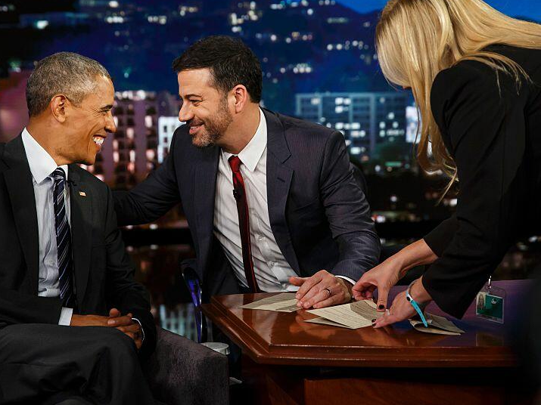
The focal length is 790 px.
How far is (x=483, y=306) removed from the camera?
2.06m

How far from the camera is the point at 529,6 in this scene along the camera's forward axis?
5.09 m

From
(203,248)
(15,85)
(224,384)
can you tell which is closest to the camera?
(224,384)

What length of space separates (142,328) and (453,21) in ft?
3.90

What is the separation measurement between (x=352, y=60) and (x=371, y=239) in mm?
2567

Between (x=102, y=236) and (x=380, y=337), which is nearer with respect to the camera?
(x=380, y=337)

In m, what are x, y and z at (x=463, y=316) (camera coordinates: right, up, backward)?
(0.49, -0.29, -2.00)

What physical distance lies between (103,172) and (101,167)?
0.11 ft

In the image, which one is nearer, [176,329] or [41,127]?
[41,127]

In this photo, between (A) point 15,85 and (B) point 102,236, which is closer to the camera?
(B) point 102,236

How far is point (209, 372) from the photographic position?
209 centimetres

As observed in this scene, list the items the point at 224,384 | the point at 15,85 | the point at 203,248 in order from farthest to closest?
the point at 15,85 → the point at 203,248 → the point at 224,384

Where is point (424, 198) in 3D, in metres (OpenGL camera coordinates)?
(0.95, 0.03, -4.90)

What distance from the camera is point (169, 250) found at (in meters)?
4.62

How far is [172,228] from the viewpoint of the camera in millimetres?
4538

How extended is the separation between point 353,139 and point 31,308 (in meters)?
3.02

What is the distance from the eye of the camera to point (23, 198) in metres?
2.26

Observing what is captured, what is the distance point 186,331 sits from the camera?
183 inches

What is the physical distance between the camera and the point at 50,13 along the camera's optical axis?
15.3 ft

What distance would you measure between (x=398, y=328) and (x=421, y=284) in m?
0.16

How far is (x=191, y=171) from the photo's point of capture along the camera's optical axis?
2.82 metres

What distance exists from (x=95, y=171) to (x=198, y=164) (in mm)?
1874

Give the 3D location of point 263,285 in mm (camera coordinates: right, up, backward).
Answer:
(-24, -294, -2815)
